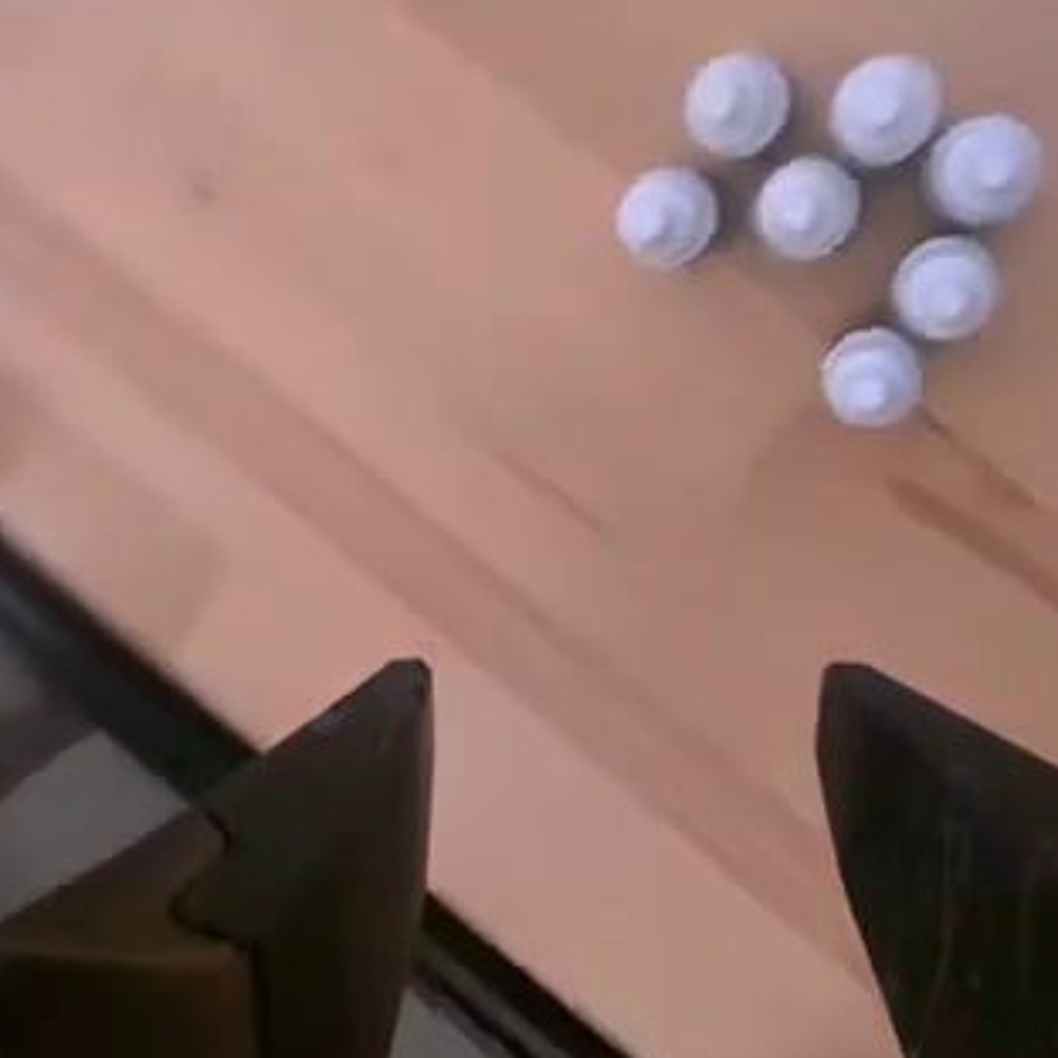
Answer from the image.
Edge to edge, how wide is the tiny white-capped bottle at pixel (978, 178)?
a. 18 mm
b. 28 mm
a
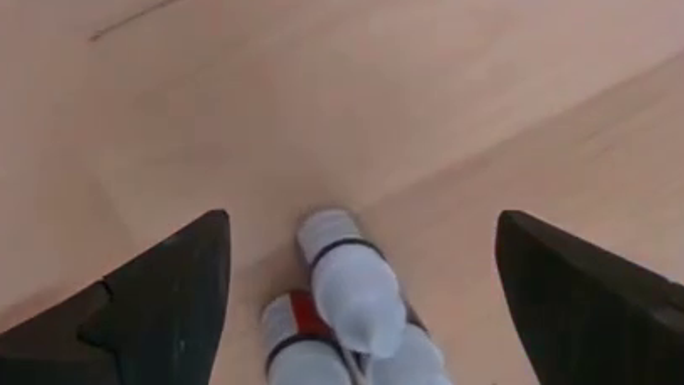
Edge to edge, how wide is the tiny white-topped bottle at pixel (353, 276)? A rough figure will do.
17 mm.
